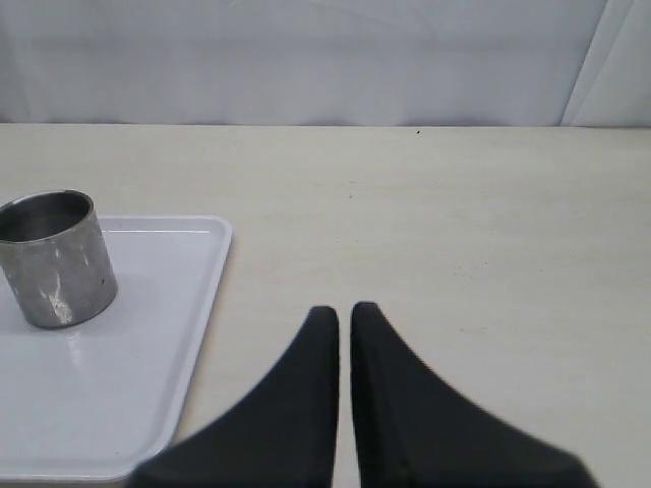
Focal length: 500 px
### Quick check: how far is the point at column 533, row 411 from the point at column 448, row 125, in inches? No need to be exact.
18 in

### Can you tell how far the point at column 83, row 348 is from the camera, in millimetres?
360 mm

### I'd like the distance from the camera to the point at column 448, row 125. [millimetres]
702 mm

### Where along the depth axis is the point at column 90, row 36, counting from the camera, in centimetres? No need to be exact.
64 cm

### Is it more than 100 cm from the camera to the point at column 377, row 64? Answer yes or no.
No

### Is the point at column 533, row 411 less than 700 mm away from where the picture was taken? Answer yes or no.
Yes

